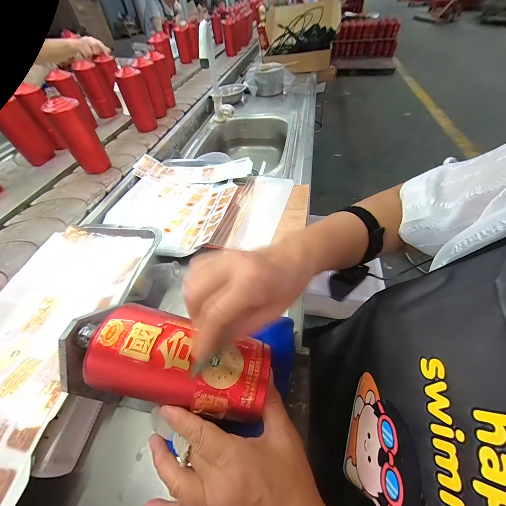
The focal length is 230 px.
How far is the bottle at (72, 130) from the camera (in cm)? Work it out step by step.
Edges: (54, 97), (101, 173)
Physical size ≈ 23.8 cm
Size in pixels = √((101 − 54)² + (173 − 97)²) = 89 px
Depth = focal length × physical size ÷ size in pixels = 230 × 23.8 ÷ 89 = 61.5 cm
